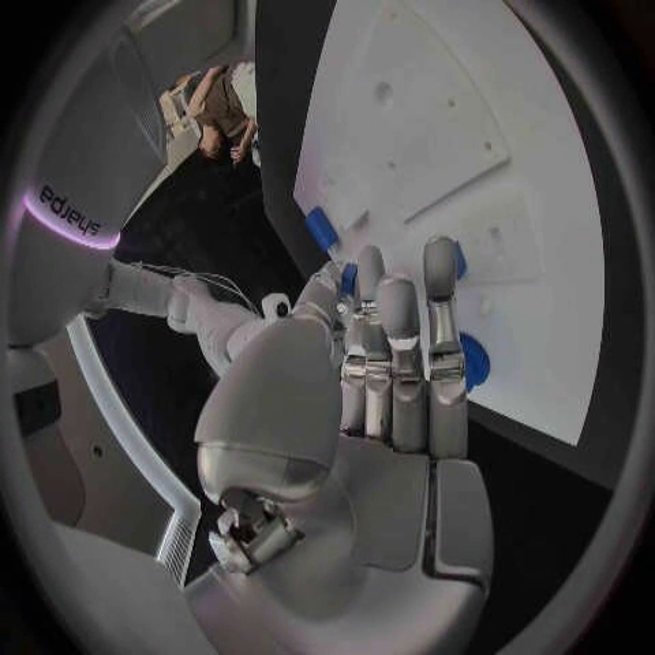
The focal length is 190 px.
[INFO] pixel (311, 146) distance from lens: 19.9 centimetres
[INFO] far object pixel (489, 367) vs pixel (418, 152): pixel (489, 367)
[INFO] depth at pixel (333, 120): 14.7 centimetres
